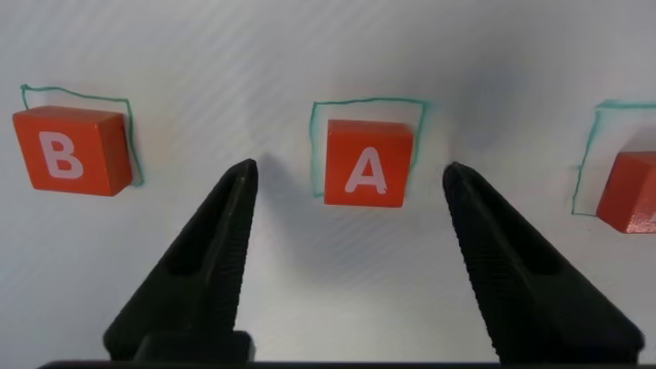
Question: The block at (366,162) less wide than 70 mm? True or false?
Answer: true

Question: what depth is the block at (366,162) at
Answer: around 118 mm

